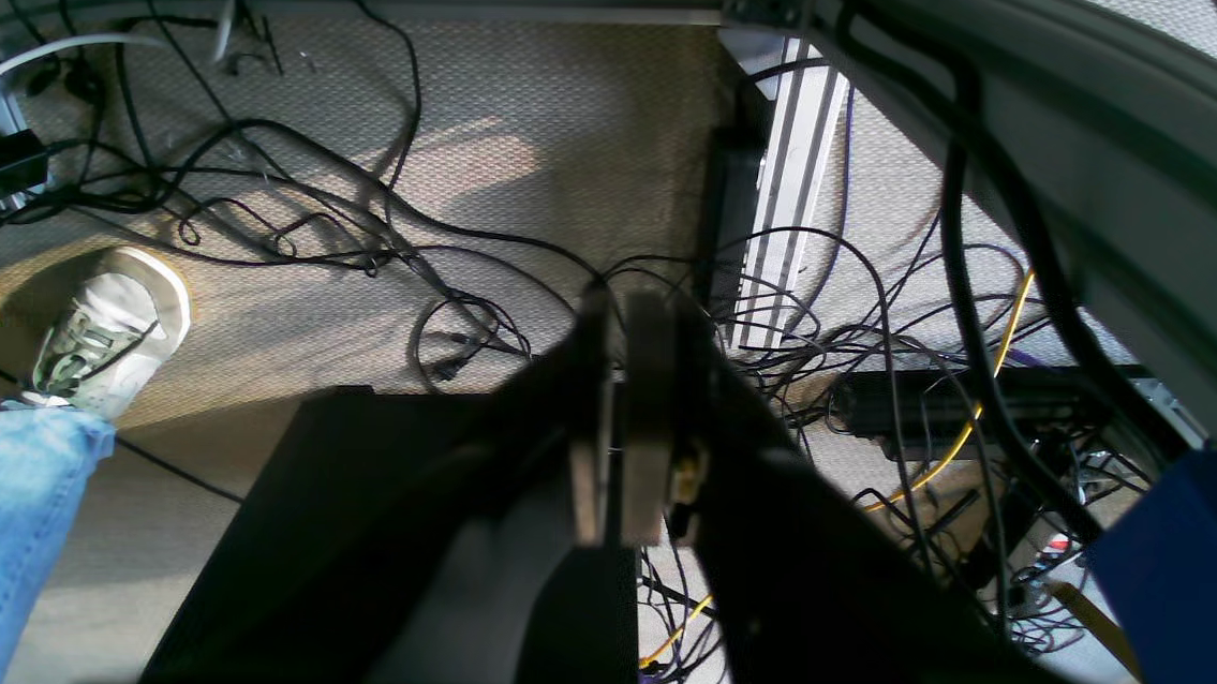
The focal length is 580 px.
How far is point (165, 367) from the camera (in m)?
0.772
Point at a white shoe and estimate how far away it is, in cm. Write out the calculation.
Location: (118, 330)
Edges: (69, 404), (164, 264)
Size in the image = sqrt((164 - 69)^2 + (404 - 264)^2) = 169 px
Real size: about 18.9 cm
Depth = focal length * real size / size in the image = 580 * 18.9 / 169 = 64.9 cm
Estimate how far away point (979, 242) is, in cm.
69.1
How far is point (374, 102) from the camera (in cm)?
57.4
